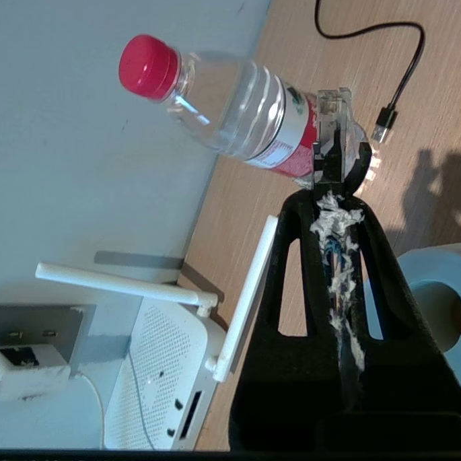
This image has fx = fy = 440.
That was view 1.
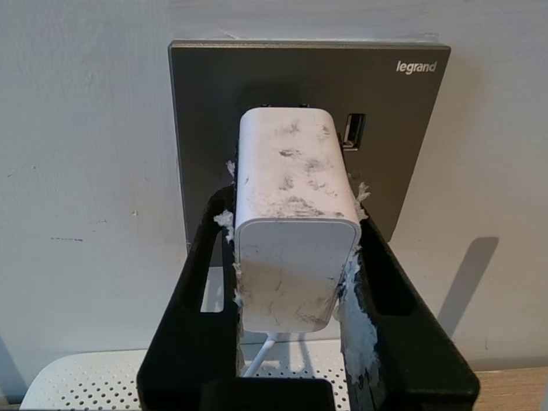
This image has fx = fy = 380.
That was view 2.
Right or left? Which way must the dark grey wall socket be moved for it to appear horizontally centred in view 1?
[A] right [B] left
A
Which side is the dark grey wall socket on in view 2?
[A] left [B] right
B
